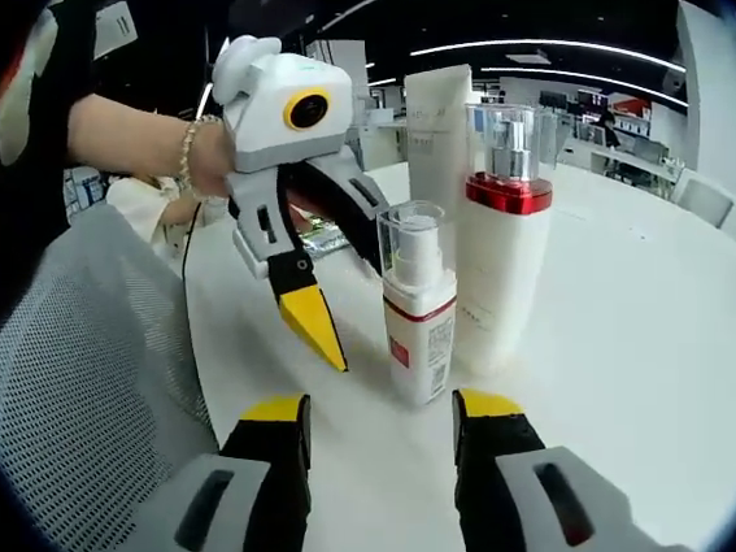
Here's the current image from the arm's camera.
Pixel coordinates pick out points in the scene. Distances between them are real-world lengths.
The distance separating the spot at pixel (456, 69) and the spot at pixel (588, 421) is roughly 227 mm.
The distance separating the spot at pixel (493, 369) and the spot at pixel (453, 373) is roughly 29 mm.
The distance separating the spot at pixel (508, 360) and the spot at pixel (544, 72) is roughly 6372 mm.
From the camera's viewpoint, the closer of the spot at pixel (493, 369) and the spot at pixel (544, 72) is the spot at pixel (493, 369).
